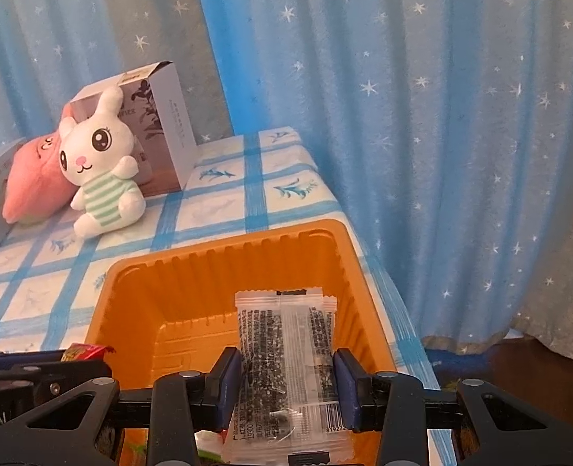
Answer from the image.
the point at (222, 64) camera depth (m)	0.702
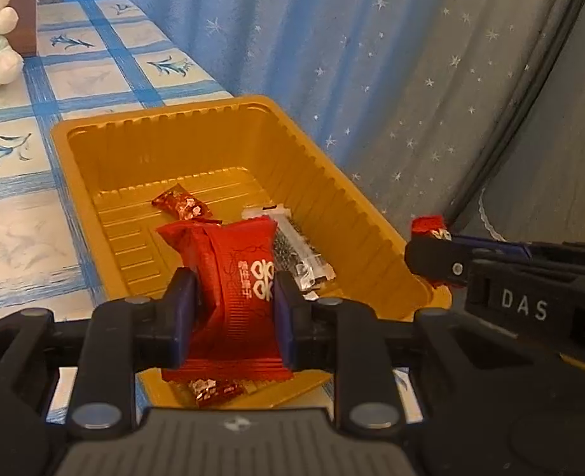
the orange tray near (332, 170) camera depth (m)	0.405
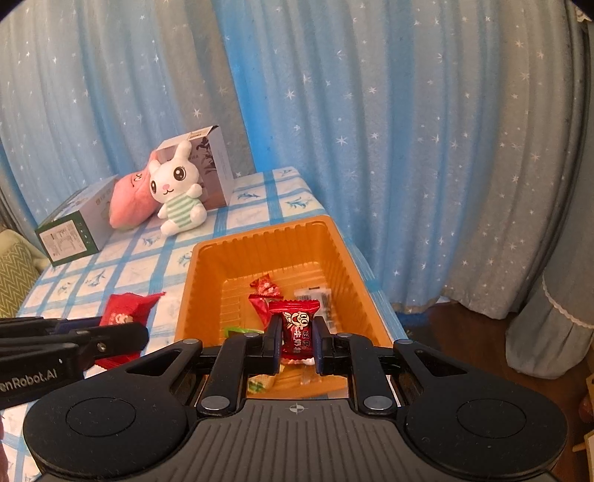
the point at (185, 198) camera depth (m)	0.548
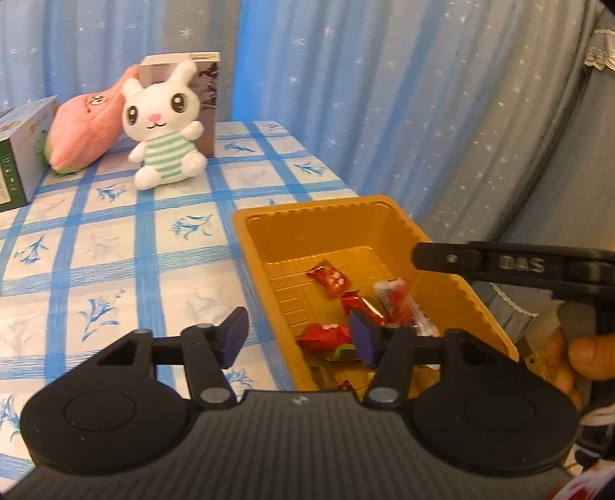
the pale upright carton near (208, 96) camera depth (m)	0.420
